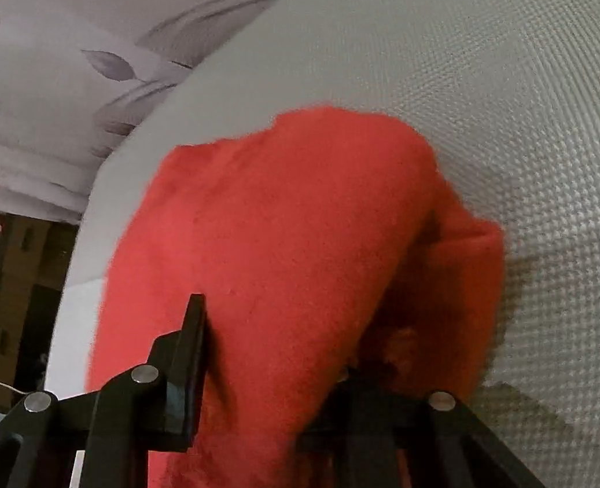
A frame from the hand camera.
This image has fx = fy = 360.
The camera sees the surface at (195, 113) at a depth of 33.4 centimetres.
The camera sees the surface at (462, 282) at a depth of 9.5 centimetres.
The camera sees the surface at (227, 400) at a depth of 8.3 centimetres.
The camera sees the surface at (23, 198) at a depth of 88.8 centimetres.
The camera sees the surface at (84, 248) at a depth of 57.7 centimetres.
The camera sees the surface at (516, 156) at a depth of 10.6 centimetres.
